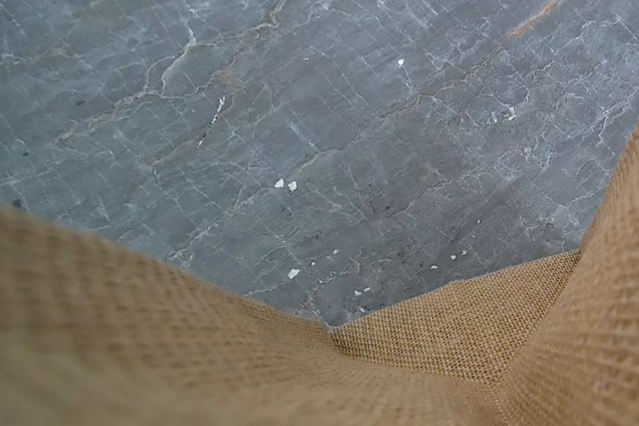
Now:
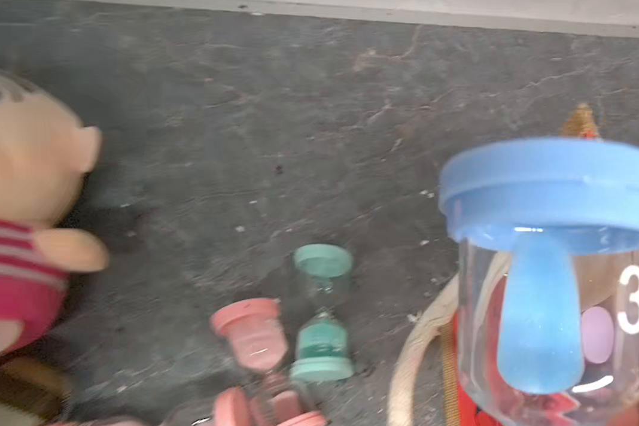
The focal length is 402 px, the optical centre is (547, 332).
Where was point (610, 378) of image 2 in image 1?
moved
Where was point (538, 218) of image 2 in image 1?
out of view
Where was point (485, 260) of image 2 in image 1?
moved
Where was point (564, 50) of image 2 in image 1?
out of view
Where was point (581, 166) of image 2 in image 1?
moved
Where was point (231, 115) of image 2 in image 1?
out of view
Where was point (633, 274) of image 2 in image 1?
moved
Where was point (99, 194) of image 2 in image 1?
out of view
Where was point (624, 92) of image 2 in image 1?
out of view
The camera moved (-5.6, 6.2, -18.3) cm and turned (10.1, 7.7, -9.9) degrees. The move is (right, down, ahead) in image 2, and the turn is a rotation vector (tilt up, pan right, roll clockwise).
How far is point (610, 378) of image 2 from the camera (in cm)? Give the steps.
Match in image 1: it moved, so can't triangulate
Estimated depth ≈ 8.0 cm
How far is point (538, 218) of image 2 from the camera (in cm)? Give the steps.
Match in image 1: out of view, so can't triangulate
Estimated depth ≈ 7.1 cm
